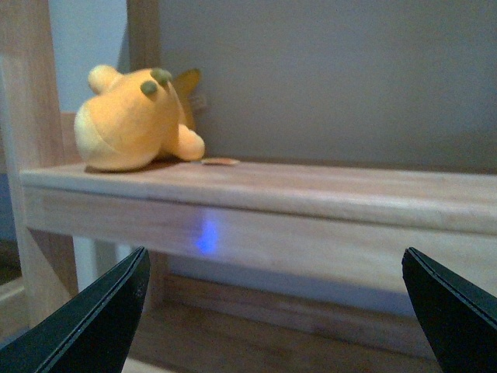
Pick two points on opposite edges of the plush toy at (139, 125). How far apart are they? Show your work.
Physical size ≈ 12.3 cm
Edge pixels: (139, 70), (139, 167)
Size in the image = 167 - 70 = 97 px
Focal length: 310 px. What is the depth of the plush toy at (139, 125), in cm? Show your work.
Depth = focal length · physical size / size in the image = 310 · 12.3 / 97 = 39.3 cm
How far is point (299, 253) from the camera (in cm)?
28.2
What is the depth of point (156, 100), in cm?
37.5
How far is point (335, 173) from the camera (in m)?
0.40
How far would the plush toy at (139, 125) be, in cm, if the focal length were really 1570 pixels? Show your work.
Depth = focal length · physical size / size in the image = 1570 · 12.3 / 97 = 199.1 cm
